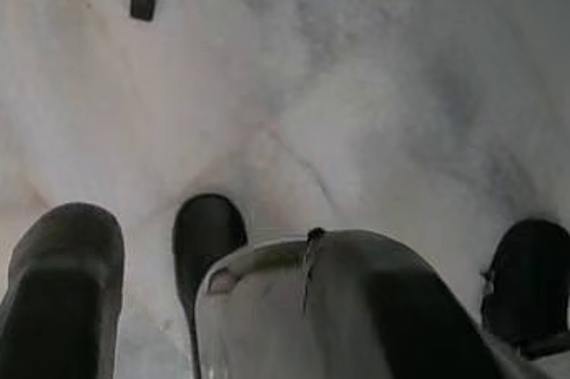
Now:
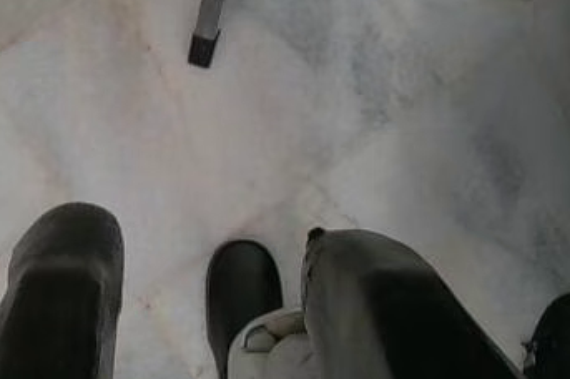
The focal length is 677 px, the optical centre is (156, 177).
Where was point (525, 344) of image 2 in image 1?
[484, 274]
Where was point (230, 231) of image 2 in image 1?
[186, 184]
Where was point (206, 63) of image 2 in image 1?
[149, 16]
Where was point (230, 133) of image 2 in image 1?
[178, 86]
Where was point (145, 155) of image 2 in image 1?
[95, 115]
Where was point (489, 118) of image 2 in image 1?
[439, 50]
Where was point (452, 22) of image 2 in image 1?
out of view
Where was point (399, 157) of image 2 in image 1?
[350, 96]
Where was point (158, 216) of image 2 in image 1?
[113, 176]
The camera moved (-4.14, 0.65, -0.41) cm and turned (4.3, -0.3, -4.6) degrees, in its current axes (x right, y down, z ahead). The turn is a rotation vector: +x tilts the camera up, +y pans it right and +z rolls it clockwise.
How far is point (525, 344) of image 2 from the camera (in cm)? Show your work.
Match in image 1: (484, 274)
Lens distortion: small
Without the rotation = (484, 274) rotated by (-4.3, 0.3, 4.6) degrees = (482, 354)
Parallax in x = 482 - 525 = -43 px
Pixels from centre = 482 - 156 = 326 px
Depth = (focal length * move right - pixels from centre * move ahead) / parallax = (677 * (-4.14) - 326 * (-0.41)) / (-43) = (-2802.78 - (-133.66)) / (-43) = -2669.12 / (-43) = 62.1 cm
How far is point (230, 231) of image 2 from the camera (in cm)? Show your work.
Match in image 1: (186, 184)
Lens distortion: small
Without the rotation = (186, 184) rotated by (-4.3, 0.3, 4.6) degrees = (187, 237)
Parallax in x = 187 - 230 = -43 px
Pixels from centre = 187 - 156 = 31 px
Depth = (focal length * move right - pixels from centre * move ahead) / parallax = (677 * (-4.14) - 31 * (-0.41)) / (-43) = (-2802.78 - (-12.71)) / (-43) = -2790.07 / (-43) = 64.9 cm
